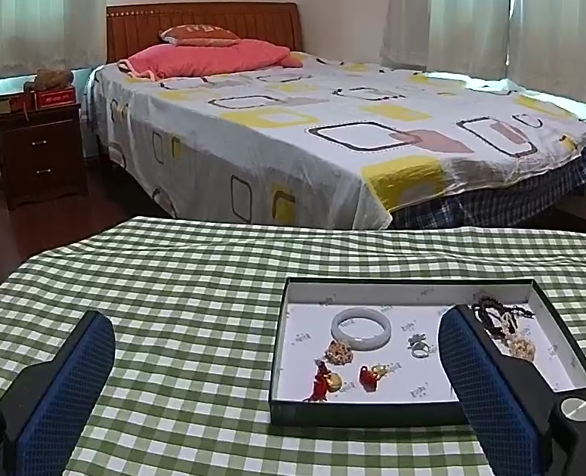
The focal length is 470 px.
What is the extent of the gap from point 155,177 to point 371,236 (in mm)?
1104

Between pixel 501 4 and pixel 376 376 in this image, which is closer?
pixel 376 376

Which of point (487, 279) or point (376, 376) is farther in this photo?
point (487, 279)

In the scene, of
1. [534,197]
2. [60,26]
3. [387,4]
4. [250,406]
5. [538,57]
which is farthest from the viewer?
[387,4]

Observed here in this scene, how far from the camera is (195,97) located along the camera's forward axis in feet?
5.252

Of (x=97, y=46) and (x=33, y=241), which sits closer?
(x=33, y=241)

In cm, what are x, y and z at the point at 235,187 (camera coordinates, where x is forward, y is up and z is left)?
(117.7, 12.8, 14.8)

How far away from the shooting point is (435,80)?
82.87 inches

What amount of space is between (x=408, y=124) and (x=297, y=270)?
73.3 cm

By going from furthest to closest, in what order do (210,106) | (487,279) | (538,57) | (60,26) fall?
(60,26) > (538,57) > (210,106) > (487,279)

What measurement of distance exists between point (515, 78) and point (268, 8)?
68.78 inches

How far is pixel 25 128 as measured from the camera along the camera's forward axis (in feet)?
6.288

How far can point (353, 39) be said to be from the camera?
2687 mm

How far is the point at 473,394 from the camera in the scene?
0.316ft

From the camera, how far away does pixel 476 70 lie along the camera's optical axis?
6.430 ft

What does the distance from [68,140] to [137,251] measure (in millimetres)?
1707

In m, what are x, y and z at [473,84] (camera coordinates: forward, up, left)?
(2.011, 0.717, -0.873)

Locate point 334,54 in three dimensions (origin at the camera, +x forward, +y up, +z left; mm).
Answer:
(2844, 1190, -275)

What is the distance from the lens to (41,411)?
7.7 centimetres

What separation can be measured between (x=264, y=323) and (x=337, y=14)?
2678 millimetres

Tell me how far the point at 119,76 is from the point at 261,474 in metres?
2.167

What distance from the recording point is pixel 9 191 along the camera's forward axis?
6.539ft

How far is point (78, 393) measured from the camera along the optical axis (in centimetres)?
9.3
